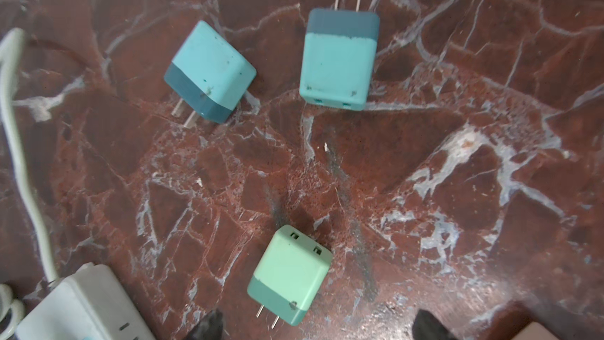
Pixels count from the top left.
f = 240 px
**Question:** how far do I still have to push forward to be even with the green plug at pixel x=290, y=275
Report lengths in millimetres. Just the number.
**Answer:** 49

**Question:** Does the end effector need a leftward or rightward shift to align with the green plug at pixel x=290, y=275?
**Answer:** left

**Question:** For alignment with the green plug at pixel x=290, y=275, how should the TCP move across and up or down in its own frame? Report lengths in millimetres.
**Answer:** 15 to the left / 29 down

